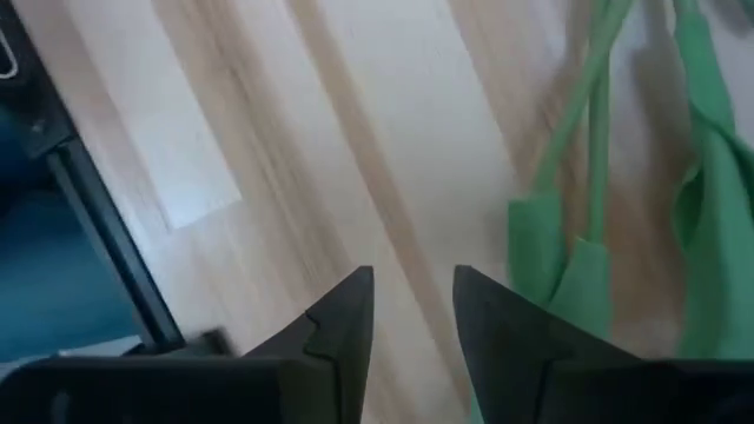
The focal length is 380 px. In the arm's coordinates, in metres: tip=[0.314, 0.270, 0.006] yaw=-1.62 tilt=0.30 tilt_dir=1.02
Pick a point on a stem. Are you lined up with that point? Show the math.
Stem: pixel (540, 180)
Spot straight below the gripper: (423, 261)
Offset right in the image ≈ 0.033 m
Offset up in the image ≈ 0.028 m
Image right, in the arm's axes = (cos(yaw), sin(yaw)) = (cos(-1.62), sin(-1.62)) = (-0.049, -0.999)
Image up, in the arm's axes = (-sin(yaw), cos(yaw)) = (0.999, -0.049)
Move = offset right × image right + offset up × image up = 0.033 × (-0.049, -0.999) + 0.028 × (0.999, -0.049) = (0.026, -0.034) m
New position = tip + move = (0.314, 0.270) + (0.026, -0.034) = (0.340, 0.236) m
Length of the move = √(0.026² + (-0.034)²) = 0.043 m
Lined up (within 0.02 m)? 0.043 ≥ 0.02, so no
